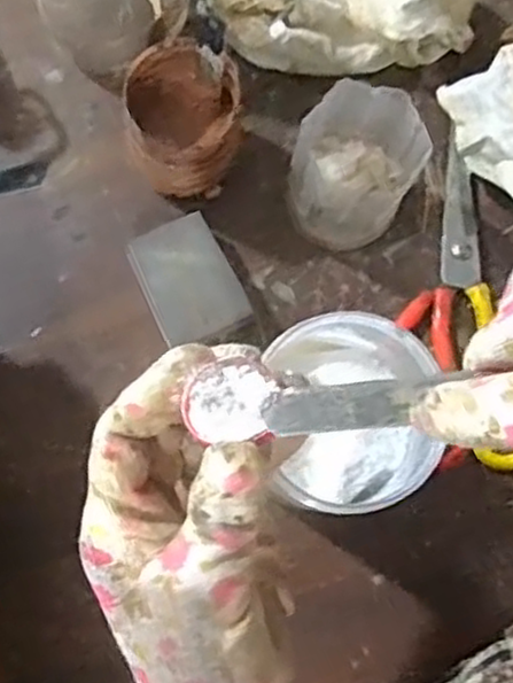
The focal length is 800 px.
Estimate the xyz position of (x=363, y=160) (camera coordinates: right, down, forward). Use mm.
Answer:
(61, -105, 478)

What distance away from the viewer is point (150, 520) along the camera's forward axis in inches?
10.91

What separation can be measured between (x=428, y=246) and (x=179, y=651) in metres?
0.318

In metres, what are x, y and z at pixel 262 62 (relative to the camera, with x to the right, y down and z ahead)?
(0.002, -0.176, 0.516)

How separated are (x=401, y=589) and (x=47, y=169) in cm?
32.8

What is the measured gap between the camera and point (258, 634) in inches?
10.57

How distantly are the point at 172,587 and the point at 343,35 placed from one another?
0.361 meters

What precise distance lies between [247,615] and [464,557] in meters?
0.241

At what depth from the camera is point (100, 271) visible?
19.17 inches

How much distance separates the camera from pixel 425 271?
0.503m

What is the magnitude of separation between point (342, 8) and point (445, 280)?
17.1 centimetres

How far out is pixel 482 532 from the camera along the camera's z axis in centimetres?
46.9

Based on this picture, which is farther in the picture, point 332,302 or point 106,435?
point 332,302

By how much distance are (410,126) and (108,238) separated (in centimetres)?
18.6

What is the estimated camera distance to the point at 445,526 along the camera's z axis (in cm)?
47.1

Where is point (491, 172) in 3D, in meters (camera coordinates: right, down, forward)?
(0.134, -0.097, 0.481)

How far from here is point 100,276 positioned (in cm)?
48.6

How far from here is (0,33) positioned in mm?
505

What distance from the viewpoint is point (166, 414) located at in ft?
0.908

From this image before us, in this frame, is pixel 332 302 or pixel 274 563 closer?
pixel 274 563
